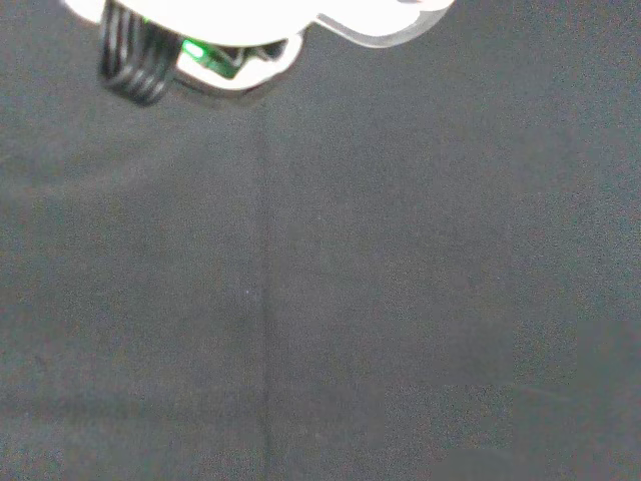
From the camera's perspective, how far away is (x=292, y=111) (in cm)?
34.7

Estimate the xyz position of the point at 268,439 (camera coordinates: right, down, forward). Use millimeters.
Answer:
(-23, 85, 263)

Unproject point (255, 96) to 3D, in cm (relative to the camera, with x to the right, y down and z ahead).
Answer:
(-3.8, -8.1, 34.1)

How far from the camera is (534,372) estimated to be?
330mm

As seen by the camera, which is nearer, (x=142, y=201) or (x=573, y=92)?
(x=142, y=201)

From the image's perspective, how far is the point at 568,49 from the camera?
1.567 ft

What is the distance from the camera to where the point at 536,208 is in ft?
1.268

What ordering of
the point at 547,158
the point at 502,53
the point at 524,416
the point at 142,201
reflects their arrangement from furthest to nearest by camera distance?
1. the point at 502,53
2. the point at 547,158
3. the point at 524,416
4. the point at 142,201

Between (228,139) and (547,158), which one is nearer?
(228,139)

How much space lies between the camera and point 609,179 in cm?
42.6

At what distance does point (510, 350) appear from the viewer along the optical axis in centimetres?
33.1

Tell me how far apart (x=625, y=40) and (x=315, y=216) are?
357mm

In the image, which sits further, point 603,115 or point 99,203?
point 603,115

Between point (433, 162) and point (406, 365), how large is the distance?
131mm

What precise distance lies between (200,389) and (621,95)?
0.397m

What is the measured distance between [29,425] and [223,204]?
0.421ft

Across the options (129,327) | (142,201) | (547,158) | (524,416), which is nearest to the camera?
(129,327)

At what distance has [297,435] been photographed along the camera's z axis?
0.879 ft

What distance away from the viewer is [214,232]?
29.5 cm

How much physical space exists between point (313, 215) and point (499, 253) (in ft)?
0.380

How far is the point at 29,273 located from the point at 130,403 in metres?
0.069

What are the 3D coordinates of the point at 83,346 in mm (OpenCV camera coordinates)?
(-97, 43, 251)

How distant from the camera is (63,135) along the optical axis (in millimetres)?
288
